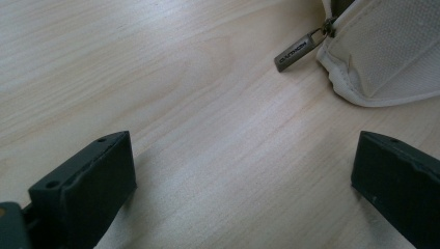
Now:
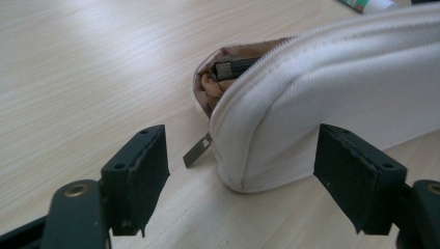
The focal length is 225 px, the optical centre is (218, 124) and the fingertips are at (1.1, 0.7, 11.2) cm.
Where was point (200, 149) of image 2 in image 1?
[306, 47]
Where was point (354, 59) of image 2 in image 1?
out of view
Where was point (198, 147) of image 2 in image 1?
[303, 44]
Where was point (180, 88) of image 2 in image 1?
out of view
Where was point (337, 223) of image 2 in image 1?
out of view
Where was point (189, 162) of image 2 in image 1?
[284, 64]
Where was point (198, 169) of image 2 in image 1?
[296, 75]
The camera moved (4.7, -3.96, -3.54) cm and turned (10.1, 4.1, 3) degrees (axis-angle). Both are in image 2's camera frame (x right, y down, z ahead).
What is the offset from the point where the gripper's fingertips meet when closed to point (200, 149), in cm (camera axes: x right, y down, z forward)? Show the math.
In image 1: (306, 47)
Lens distortion: small
Corrected for the turn = (306, 47) rotated by (-10.1, -4.1, -3) degrees = (282, 87)
Shift in x = 282 - 200 = 82 px
Pixels from centre = 282 - 218 = 64 px
Depth = (focal length × move right - pixels from centre × move ahead) / shift = (225 × 4.7 - 64 × (-3.54)) / 82 = (1057.5 - (-226.56)) / 82 = 1284.06 / 82 = 15.7 cm
Right of the camera = (x - centre x) × depth / focal length = (200 - 218) × 15.7 / 225 = -1.3 cm
Down from the camera = (y - centre y) × depth / focal length = (149 - 124) × 15.7 / 225 = 1.7 cm
Offset = (right, down, depth) - fingertips = (-1.3, 1.7, 15.7) - (1.1, 0.7, 11.2) = (-2.4, 1.0, 4.5) cm
Would closing now pinch that exact spot? no
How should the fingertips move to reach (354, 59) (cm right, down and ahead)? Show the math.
In image 1: out of view, so can't triangulate
Depth by eye ≈ 10.0 cm
Right of the camera = (x - centre x) × depth / focal length = (354 - 218) × 10.0 / 225 = 6.0 cm
Down from the camera = (y - centre y) × depth / focal length = (59 - 124) × 10.0 / 225 = -2.9 cm
Offset = (right, down, depth) - fingertips = (6.0, -2.9, 10.0) - (1.1, 0.7, 11.2) = (4.9, -3.6, -1.2) cm
Would closing now pinch that exact spot? no
